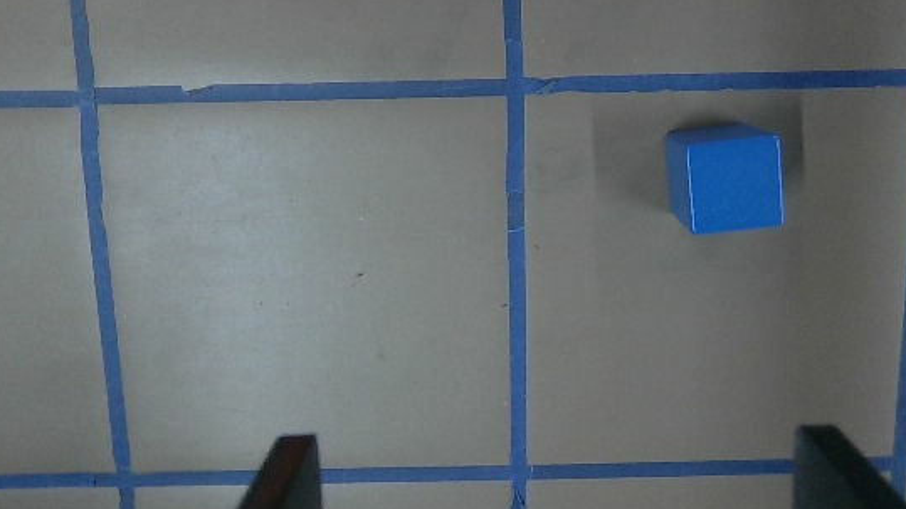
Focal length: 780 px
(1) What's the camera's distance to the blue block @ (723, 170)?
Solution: Maybe 0.402 meters.
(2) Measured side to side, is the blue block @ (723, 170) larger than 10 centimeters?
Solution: No.
